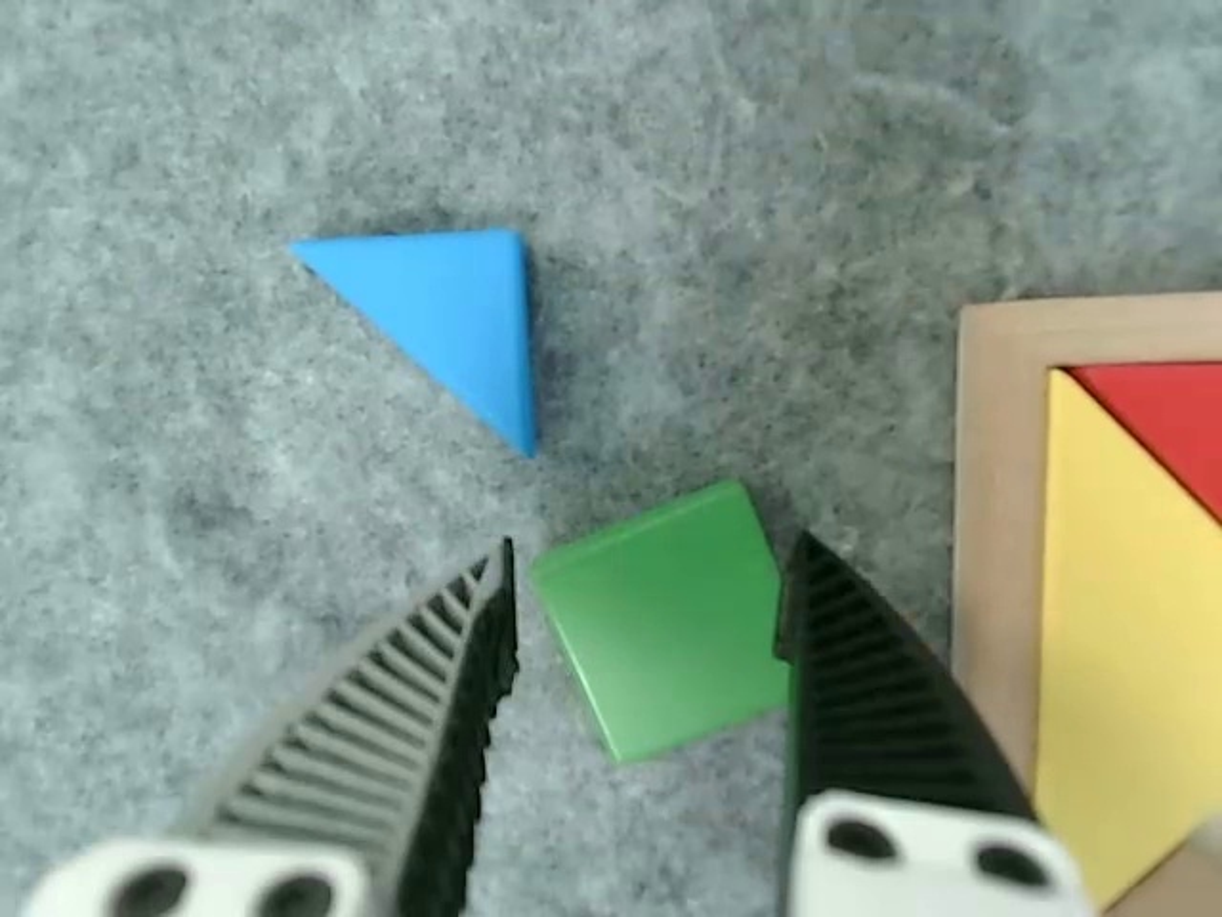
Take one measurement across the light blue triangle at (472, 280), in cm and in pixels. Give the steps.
True size ≈ 2.2 cm
Edges: (409, 353), (516, 231)
Size in the image = √((516 − 409)² + (353 − 231)²) = 162 px
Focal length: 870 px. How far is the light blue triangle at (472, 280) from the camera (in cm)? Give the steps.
Depth = focal length × true size / size in the image = 870 × 2.2 / 162 = 11.8 cm
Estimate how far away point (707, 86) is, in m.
0.115
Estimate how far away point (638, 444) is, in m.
0.130
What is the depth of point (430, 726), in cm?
9.1
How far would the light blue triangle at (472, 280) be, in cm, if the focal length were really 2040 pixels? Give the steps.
Depth = focal length × true size / size in the image = 2040 × 2.2 / 162 = 27.7 cm
